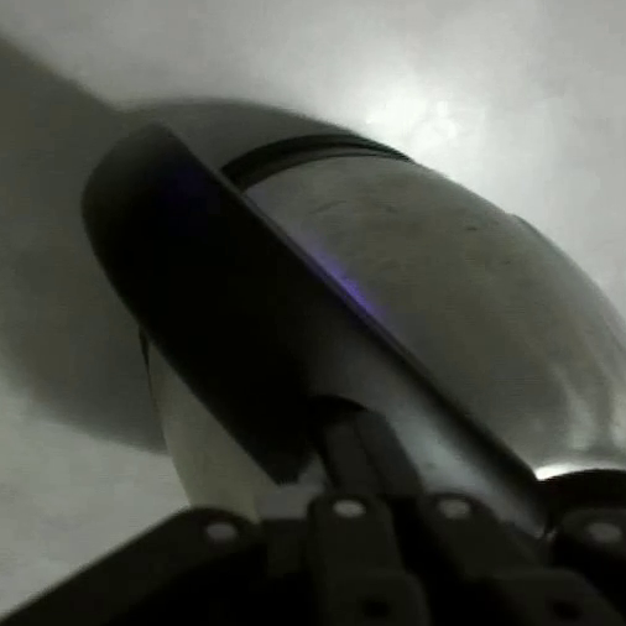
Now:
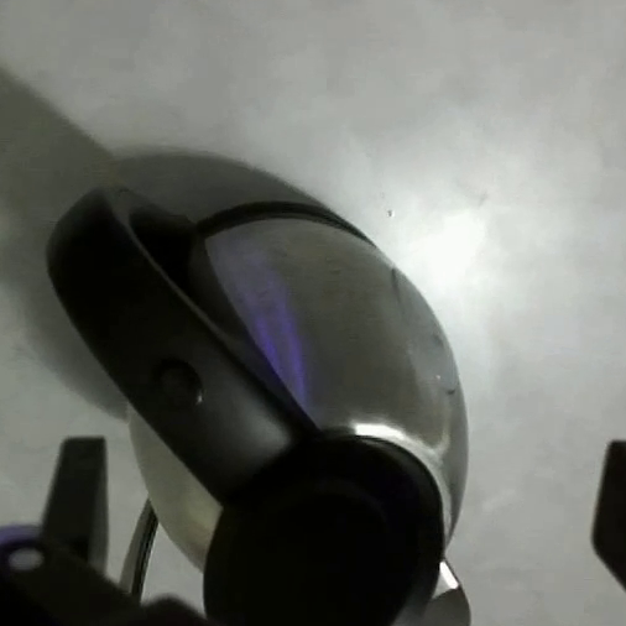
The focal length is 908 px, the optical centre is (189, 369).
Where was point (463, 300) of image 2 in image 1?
[558, 213]
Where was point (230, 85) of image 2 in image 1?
[219, 16]
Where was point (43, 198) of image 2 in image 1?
[13, 221]
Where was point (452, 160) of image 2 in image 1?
[517, 42]
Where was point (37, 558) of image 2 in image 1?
on the gripper
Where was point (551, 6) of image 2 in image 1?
out of view
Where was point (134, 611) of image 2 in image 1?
on the gripper
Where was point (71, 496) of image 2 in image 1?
on the gripper
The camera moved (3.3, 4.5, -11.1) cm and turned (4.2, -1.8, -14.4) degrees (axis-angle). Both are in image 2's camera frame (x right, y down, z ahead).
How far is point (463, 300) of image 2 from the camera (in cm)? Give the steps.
In image 1: (558, 213)
Lens distortion: small
With the camera's turn undone = (558, 213) rotated by (-4.2, 1.8, 14.4) degrees = (608, 379)
Parallax in x = 608 − 463 = 145 px
Pixels from centre = 608 − 189 = 419 px
Depth = (focal length × move right − pixels from centre × move ahead) ÷ parallax = (908 × 3.3 − 419 × (-11.1)) ÷ 145 = (2996.4 − (-4650.9)) ÷ 145 = 7647.3 ÷ 145 = 52.7 cm
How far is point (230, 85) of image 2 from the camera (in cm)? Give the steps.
In image 1: (219, 16)
Lens distortion: small
With the camera's turn undone = (219, 16) rotated by (-4.2, 1.8, 14.4) degrees = (323, 111)
Parallax in x = 323 − 230 = 93 px
Pixels from centre = 323 − 189 = 134 px
Depth = (focal length × move right − pixels from centre × move ahead) ÷ parallax = (908 × 3.3 − 134 × (-11.1)) ÷ 93 = (2996.4 − (-1487.4)) ÷ 93 = 4483.8 ÷ 93 = 48.2 cm
